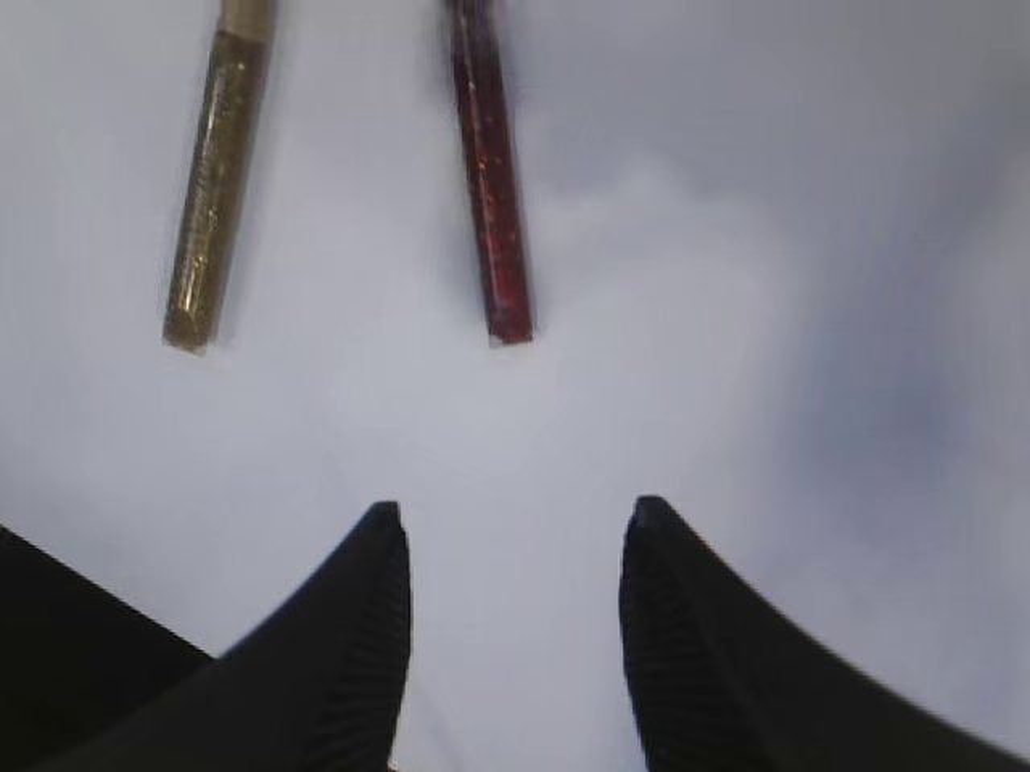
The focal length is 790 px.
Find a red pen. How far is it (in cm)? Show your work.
Pixel: (488, 179)
Opposite edges: (467, 174), (515, 168)
Apparent size = sqrt((515 - 467)^2 + (174 - 168)^2) = 48 px
True size: about 1.4 cm
Depth = focal length * true size / apparent size = 790 * 1.4 / 48 = 23.0 cm
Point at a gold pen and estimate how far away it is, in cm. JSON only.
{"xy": [219, 179], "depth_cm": 23.8}
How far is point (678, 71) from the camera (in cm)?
22.8
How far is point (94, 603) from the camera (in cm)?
29.9
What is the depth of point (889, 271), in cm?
23.7
